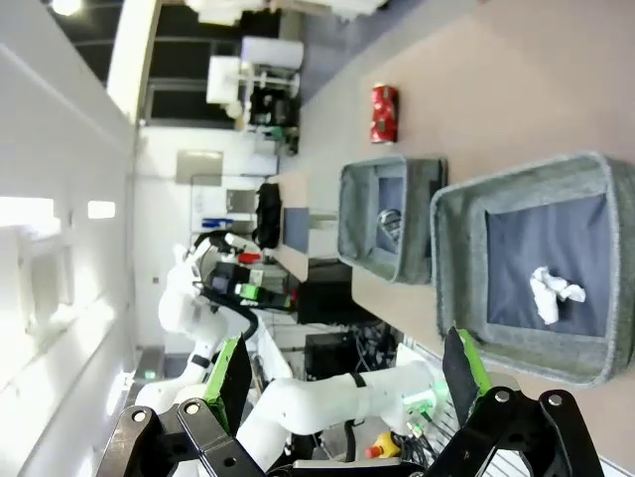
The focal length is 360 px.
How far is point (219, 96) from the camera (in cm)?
484.4
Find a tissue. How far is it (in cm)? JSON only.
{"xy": [554, 292], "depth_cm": 34.5}
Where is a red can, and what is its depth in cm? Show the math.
Location: (384, 111)
Edges: (372, 113), (398, 114)
Size in the image = √((398 − 372)² + (114 − 113)²) = 26 px
Real size ≈ 5.6 cm
Depth = focal length × real size / size in the image = 360 × 5.6 / 26 = 77.5 cm
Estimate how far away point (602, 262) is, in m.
0.30
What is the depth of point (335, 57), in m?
3.56
